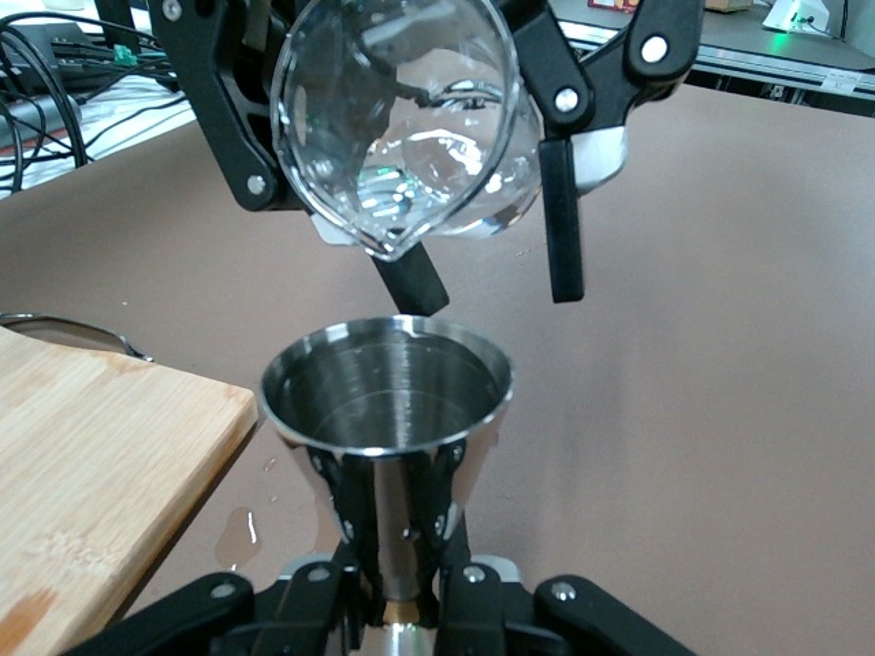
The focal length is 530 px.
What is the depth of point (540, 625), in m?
0.107
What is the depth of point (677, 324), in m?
0.369
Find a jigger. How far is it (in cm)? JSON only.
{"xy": [390, 403], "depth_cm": 12.2}
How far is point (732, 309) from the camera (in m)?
0.393
